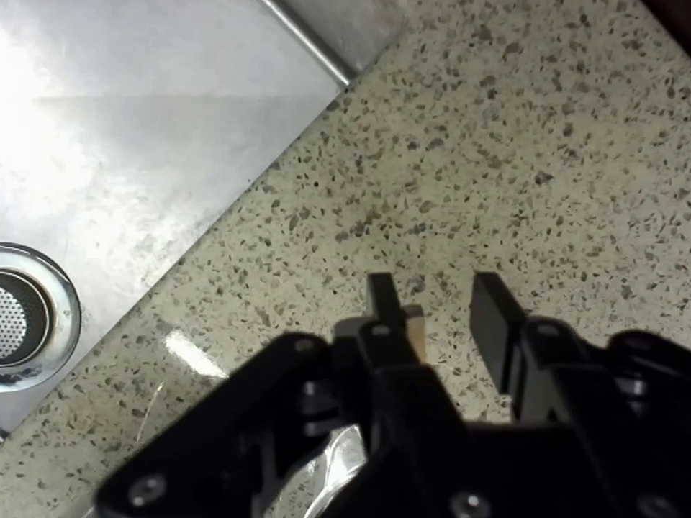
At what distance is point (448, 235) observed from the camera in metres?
0.258

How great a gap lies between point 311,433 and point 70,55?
37.6cm

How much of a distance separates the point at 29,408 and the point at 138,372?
21.1cm

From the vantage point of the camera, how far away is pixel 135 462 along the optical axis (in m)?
0.085

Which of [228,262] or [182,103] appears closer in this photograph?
[228,262]

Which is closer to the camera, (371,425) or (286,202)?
(371,425)

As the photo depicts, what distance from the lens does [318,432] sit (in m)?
0.121

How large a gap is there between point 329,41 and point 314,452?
0.324 meters

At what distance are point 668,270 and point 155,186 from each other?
13.28 inches

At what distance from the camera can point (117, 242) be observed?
396 mm

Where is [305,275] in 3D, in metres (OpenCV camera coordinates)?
(-0.019, 0.008, 0.254)

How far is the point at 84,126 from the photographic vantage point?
0.389 meters

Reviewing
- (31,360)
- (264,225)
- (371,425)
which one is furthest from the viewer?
(31,360)

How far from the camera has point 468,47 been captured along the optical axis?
252 mm

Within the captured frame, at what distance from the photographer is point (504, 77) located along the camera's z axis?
255mm

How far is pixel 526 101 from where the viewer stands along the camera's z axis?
256mm

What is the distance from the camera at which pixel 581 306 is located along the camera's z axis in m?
0.267

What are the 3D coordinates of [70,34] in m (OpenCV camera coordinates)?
(-0.199, -0.162, 0.382)

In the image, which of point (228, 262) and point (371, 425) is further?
point (228, 262)

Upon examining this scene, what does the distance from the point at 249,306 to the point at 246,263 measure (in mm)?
21

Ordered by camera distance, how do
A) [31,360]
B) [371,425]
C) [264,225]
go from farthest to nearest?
[31,360] → [264,225] → [371,425]

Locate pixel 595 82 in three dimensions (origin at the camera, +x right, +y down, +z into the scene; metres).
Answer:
(0.122, -0.086, 0.259)
